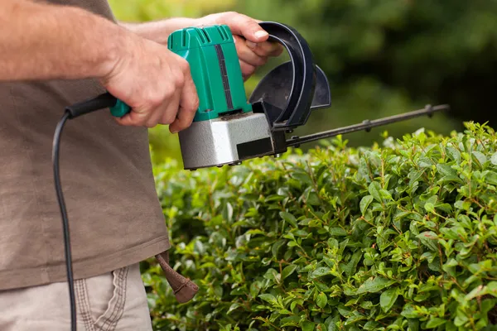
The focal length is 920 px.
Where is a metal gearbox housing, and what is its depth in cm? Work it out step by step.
Position in the image: (225, 141)
Endpoints: (181, 149), (270, 131)
Size in the image = sqrt((270 - 181)^2 + (149 - 131)^2) = 91 px
Actual size: about 12.4 cm
Depth = focal length * actual size / size in the image = 920 * 12.4 / 91 = 125.4 cm
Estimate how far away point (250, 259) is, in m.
1.456
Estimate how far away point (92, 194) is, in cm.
121.4
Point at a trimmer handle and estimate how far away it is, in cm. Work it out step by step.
Position in the image: (291, 82)
Endpoints: (289, 26), (293, 127)
Size in the image = sqrt((293 - 289)^2 + (127 - 26)^2) = 101 px
Actual size: about 14.6 cm
Depth = focal length * actual size / size in the image = 920 * 14.6 / 101 = 133.0 cm
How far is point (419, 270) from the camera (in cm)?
120.9
